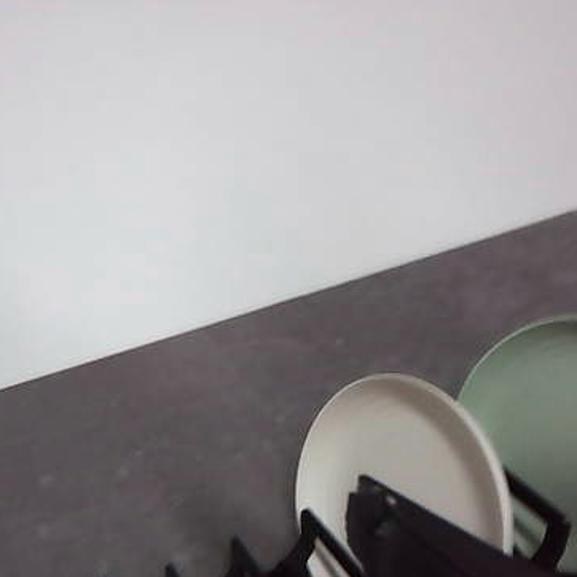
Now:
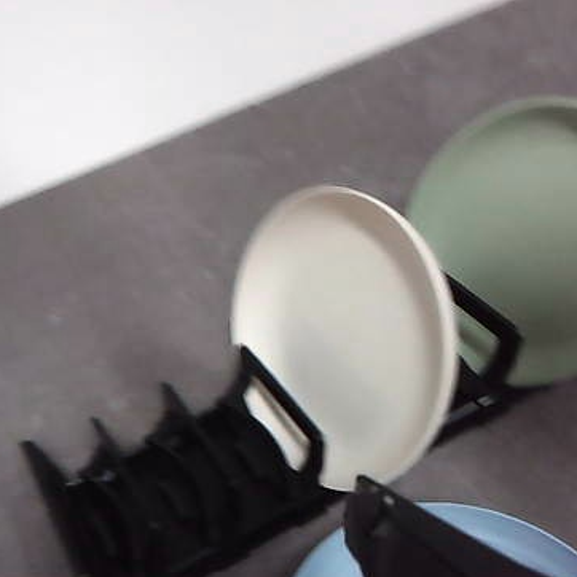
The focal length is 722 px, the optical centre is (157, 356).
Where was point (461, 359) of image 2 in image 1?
[510, 541]
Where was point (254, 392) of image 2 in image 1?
[316, 559]
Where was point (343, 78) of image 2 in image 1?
[387, 280]
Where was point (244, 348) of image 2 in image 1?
[307, 511]
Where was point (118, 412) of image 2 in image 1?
[182, 565]
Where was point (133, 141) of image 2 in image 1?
[198, 319]
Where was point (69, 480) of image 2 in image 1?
out of view
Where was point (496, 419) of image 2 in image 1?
out of view
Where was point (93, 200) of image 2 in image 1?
[160, 367]
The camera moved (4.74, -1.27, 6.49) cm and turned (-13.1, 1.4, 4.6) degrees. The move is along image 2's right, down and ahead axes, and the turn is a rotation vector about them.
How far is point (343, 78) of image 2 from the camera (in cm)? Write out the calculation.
Same point in image 1: (387, 280)
Lens distortion: small
Without the rotation = (387, 280) rotated by (13.1, -1.4, -4.6) degrees = (366, 88)
Disparity in x = 366 - 343 = 23 px
Pixels from centre = 366 - 157 = 209 px
Depth = (focal length * move right - pixels from centre * move ahead) / disparity = (722 * 4.74 - 209 * 6.49) / 23 = (3422.28 - 1356.41) / 23 = 2065.87 / 23 = 89.8 cm
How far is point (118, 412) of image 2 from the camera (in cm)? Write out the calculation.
Same point in image 1: (182, 565)
Lens distortion: small
Without the rotation = (182, 565) rotated by (13.1, -1.4, -4.6) degrees = (173, 393)
Disparity in x = 173 - 118 = 55 px
Pixels from centre = 173 - 157 = 16 px
Depth = (focal length * move right - pixels from centre * move ahead) / disparity = (722 * 4.74 - 16 * 6.49) / 55 = (3422.28 - 103.84) / 55 = 3318.44 / 55 = 60.3 cm
